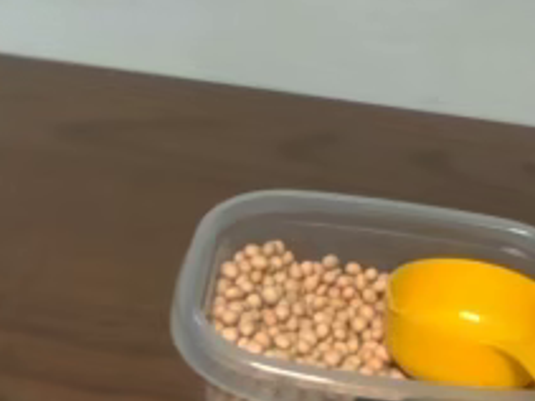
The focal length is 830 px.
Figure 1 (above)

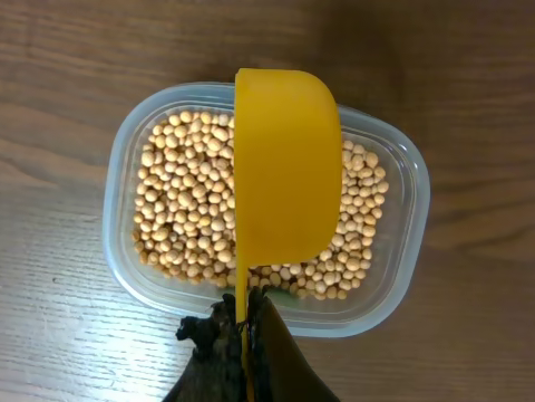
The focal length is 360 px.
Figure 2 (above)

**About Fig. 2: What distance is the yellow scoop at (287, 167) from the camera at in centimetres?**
9.7 centimeters

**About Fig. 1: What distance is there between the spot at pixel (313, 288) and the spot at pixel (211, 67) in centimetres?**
32.5 centimeters

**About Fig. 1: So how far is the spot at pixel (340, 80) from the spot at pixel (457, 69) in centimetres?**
8.7 centimeters

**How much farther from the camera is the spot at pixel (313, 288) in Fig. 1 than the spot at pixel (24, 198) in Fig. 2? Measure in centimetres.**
9.0 centimeters

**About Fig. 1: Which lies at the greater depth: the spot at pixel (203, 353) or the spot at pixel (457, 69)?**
The spot at pixel (457, 69)

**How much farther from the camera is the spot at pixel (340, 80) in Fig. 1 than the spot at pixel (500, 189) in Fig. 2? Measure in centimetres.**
34.2 centimeters

